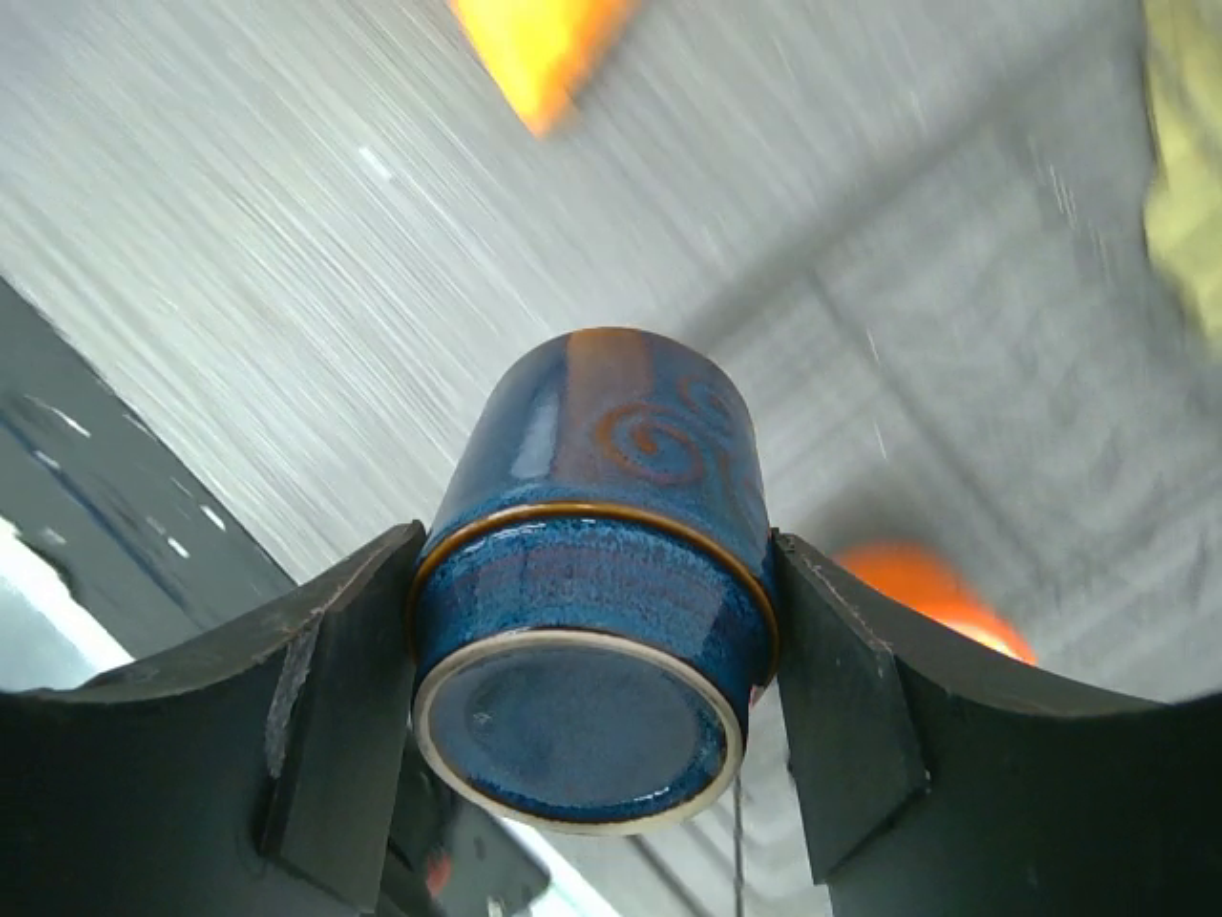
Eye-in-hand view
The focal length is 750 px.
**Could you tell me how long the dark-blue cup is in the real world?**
It comes to about 0.092 metres.

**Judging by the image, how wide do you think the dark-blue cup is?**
My estimate is 0.056 metres.

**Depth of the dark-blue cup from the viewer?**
The depth is 0.098 metres.

